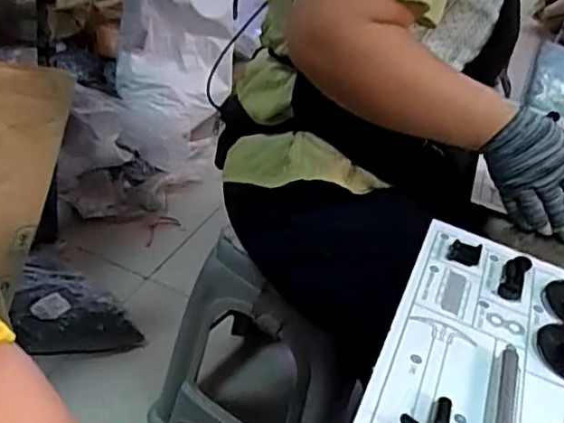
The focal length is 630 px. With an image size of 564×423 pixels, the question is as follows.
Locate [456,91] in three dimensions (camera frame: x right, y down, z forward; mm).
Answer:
(224, -153, 814)

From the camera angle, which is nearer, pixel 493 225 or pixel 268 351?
pixel 493 225

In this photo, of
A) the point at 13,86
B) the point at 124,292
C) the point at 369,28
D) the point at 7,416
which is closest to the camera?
the point at 7,416

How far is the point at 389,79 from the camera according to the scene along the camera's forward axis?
77.8cm

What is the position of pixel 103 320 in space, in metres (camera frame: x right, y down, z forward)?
(-0.400, 0.244, 1.401)

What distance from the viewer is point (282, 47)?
2.801ft

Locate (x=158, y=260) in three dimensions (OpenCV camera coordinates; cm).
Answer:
(-35.7, 14.2, 181.1)

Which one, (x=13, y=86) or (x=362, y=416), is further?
(x=13, y=86)

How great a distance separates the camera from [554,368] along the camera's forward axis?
1.840 feet

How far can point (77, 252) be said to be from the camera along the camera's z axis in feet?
5.563

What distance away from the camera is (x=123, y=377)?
133.0 centimetres

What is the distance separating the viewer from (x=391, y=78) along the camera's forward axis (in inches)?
30.67

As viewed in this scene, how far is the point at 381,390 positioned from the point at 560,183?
14.49 inches

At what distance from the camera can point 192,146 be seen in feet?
7.530

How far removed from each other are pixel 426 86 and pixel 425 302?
1.057 ft

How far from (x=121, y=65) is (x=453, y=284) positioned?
1.630m

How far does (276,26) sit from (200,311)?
0.512 metres

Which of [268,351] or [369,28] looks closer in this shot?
[369,28]

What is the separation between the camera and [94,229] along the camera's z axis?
6.005 feet

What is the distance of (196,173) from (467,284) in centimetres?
150.4

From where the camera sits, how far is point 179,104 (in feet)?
6.961

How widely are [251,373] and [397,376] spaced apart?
976mm

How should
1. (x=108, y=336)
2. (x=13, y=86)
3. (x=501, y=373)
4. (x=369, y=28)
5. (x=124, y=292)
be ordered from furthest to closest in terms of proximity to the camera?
(x=124, y=292) > (x=108, y=336) > (x=13, y=86) > (x=369, y=28) > (x=501, y=373)
